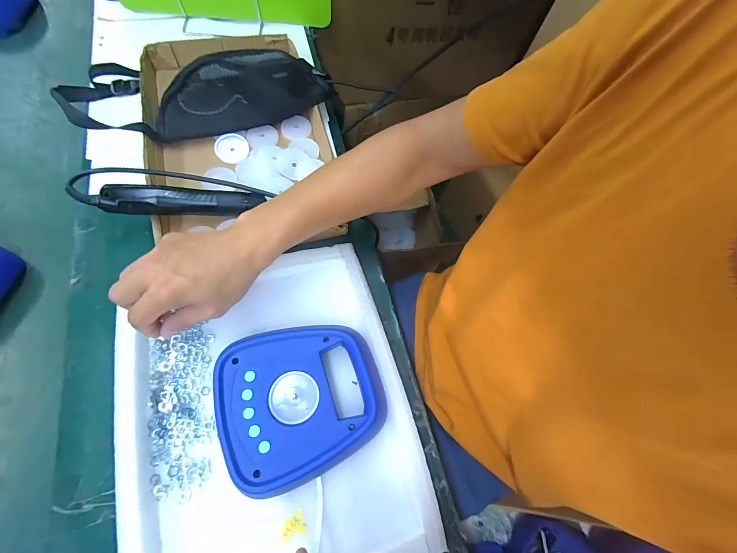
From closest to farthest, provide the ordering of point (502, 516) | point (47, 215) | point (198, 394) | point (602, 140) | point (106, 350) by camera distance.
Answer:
point (602, 140) → point (198, 394) → point (106, 350) → point (47, 215) → point (502, 516)

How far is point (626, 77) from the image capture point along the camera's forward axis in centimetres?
21.8

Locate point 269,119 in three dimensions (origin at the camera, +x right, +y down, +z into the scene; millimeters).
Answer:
(-163, -260, 527)

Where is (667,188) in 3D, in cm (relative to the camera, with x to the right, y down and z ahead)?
(19.4, -5.7, 20.7)

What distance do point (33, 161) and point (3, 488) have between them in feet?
1.464

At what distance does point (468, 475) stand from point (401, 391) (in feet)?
0.956

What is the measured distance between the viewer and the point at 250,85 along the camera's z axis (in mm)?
495

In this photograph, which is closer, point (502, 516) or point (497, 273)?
point (497, 273)

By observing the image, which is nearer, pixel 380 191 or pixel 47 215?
pixel 380 191

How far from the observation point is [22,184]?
1.553 feet

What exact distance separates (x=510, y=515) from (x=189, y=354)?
2.652 ft

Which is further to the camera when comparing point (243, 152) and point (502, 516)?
point (502, 516)

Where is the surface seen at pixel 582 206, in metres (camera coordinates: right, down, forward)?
(0.180, -0.059, 0.268)

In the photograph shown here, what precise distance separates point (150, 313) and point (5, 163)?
438 millimetres

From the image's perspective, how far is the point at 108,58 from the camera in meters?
0.577

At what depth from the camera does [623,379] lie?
24.7 centimetres

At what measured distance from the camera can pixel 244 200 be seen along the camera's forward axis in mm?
445

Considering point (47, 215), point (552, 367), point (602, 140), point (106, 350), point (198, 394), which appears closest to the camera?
point (602, 140)

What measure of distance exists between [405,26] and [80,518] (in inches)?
45.32

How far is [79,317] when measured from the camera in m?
0.394

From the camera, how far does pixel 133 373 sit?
36.5cm

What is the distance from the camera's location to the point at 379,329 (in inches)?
15.46

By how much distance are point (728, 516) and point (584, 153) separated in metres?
0.276
